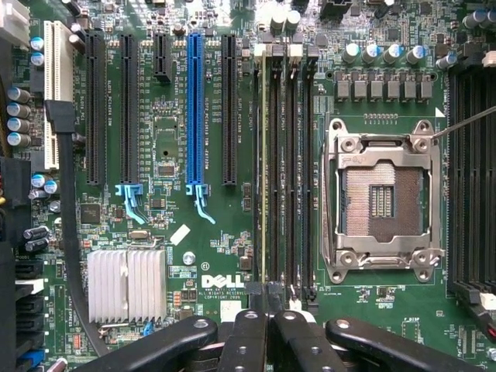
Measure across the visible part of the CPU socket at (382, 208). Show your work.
Actual size ≈ 8.3 cm
Endpoints: (382, 135), (382, 269)
Size in pixels = 269 - 135 = 134 px
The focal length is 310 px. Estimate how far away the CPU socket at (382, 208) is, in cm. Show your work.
Distance = focal length × actual size / size in pixels = 310 × 8.3 / 134 = 19.2 cm
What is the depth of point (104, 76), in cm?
18.7
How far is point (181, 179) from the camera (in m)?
0.19
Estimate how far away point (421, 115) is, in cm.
19.3
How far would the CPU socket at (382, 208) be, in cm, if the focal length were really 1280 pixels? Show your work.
Distance = focal length × actual size / size in pixels = 1280 × 8.3 / 134 = 79.3 cm
